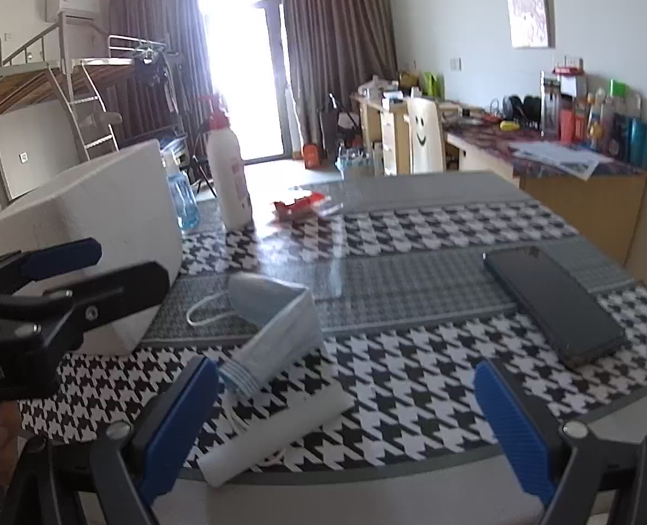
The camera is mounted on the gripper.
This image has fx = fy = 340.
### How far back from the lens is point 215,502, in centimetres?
The camera is 15.3 centimetres from point 215,502.

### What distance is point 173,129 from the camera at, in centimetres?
I'd estimate 335.4 centimetres.

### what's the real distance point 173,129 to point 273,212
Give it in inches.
Estimated: 141.1 inches.

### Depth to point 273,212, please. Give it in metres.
Maybe 0.515 metres.

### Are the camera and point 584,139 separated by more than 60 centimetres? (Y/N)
Y

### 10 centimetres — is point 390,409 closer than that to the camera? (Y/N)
N

